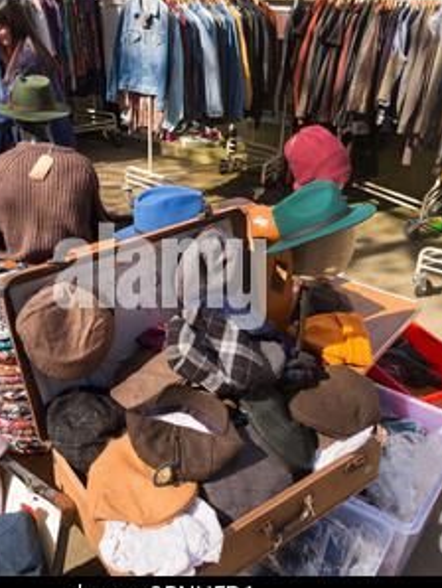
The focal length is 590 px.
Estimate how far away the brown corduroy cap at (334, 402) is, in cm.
191.6
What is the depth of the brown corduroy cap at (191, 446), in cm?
169.2
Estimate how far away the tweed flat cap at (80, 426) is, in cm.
181.1
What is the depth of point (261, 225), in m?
2.180
